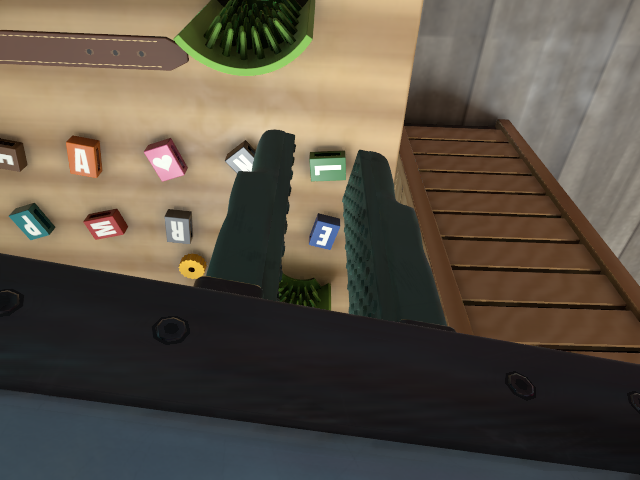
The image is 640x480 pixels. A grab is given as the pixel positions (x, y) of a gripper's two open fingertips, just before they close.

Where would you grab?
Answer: [[14, 225], [55, 213]]

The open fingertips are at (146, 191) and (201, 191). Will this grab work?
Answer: No

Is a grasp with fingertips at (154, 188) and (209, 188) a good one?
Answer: No

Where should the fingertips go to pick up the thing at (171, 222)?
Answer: [[157, 222], [204, 227]]

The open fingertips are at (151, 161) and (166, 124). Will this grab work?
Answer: No

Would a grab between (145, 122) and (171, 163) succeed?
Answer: No

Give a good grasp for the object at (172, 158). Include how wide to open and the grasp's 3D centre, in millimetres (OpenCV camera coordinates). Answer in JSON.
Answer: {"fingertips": [[144, 165], [191, 150]], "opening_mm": 46, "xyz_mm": [-129, -69, 381]}

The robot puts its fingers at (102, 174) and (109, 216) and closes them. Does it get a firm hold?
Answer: No

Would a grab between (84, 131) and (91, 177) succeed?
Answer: Yes

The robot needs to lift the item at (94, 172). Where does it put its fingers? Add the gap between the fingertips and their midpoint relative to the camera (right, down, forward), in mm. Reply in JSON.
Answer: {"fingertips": [[58, 149], [114, 160]], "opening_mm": 45, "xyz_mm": [-197, -72, 380]}

